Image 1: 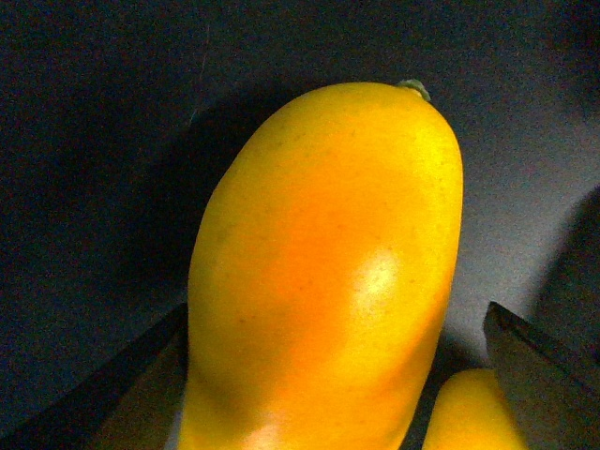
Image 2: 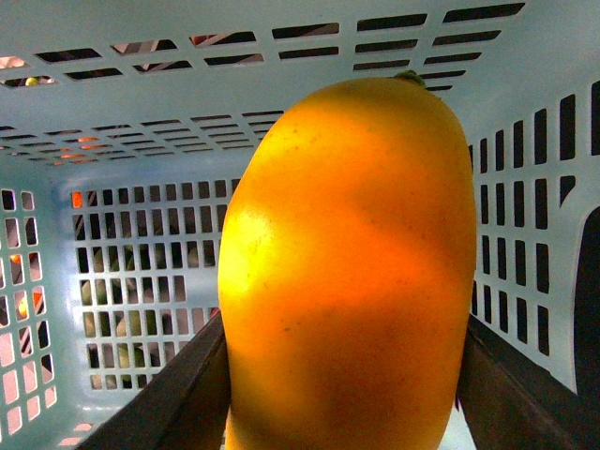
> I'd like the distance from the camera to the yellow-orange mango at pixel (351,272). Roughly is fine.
7 cm
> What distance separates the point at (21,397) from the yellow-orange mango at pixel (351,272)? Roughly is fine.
30 cm
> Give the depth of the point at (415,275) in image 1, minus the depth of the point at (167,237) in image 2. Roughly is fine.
-22 cm
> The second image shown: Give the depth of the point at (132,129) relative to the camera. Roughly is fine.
21 cm
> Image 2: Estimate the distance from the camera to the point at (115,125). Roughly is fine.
20 cm
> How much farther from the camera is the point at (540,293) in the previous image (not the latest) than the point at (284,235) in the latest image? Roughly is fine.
4 cm
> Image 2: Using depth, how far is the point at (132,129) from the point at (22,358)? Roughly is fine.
19 cm
